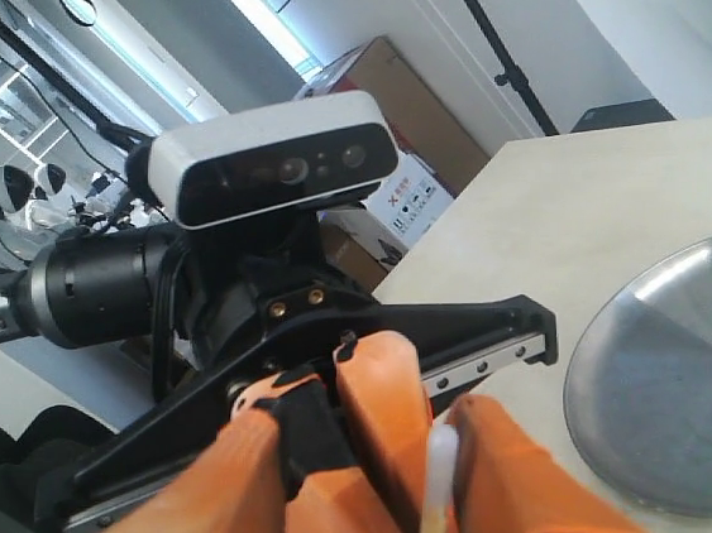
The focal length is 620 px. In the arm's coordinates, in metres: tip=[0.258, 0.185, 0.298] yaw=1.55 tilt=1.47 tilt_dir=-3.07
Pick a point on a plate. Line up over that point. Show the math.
Plate: pixel (693, 379)
Spot straight below the gripper: (422, 483)
Gap right in the picture ≈ 0.043 m
Gap up in the picture ≈ 0.292 m
Picture right, in the arm's axes = (cos(yaw), sin(yaw)) = (cos(1.55), sin(1.55)) = (0.021, 1.000)
Picture up, in the arm's axes = (-sin(yaw), cos(yaw)) = (-1.000, 0.021)
Move = gap right × picture right + gap up × picture up = 0.043 × (0.021, 1.000) + 0.292 × (-1.000, 0.021) = (-0.291, 0.049) m
Goal = tip + move = (0.258, 0.185) + (-0.291, 0.049) = (-0.033, 0.234) m
Distance to move = √((-0.291)² + 0.049²) = 0.295 m
Lined up to begin with (within 0.02 m)? 0.295 ≥ 0.02, so no
